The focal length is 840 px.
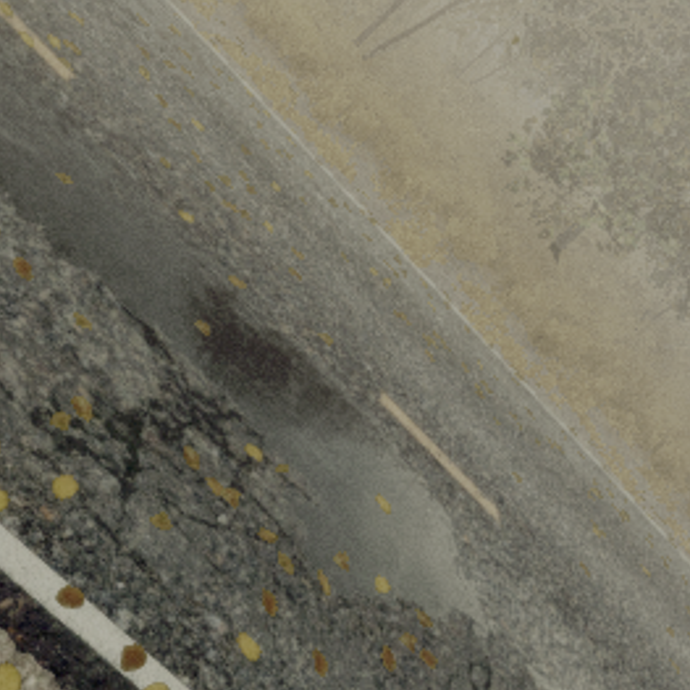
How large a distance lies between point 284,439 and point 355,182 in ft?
20.5

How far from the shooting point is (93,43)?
270 inches

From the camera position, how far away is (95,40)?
273 inches

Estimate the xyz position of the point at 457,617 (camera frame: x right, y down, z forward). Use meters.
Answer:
(0.74, 1.90, 5.89)

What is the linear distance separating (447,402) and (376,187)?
427 centimetres

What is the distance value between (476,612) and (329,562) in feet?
5.05

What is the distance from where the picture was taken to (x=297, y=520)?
512cm

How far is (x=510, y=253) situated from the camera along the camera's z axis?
1502 centimetres

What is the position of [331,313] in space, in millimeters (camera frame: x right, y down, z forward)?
(-154, -254, 7288)

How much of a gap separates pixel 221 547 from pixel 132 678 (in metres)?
1.01

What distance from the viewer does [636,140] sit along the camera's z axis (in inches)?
630

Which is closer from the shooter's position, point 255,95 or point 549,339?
point 255,95

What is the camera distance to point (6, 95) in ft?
17.6

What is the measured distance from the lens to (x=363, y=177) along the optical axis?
11.6 meters

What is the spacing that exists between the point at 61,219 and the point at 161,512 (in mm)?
2004

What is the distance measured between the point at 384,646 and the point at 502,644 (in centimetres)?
145

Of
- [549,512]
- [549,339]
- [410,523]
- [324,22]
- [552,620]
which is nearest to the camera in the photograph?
[410,523]

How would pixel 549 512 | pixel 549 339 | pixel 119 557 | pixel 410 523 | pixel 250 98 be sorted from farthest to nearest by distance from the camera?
1. pixel 549 339
2. pixel 250 98
3. pixel 549 512
4. pixel 410 523
5. pixel 119 557

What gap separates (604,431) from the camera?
13142mm

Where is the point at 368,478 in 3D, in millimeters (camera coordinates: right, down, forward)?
(136, 970, 6060)

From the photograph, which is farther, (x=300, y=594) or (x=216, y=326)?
(x=216, y=326)

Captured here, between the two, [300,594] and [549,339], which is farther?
[549,339]

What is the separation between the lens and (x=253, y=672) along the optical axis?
4125 mm
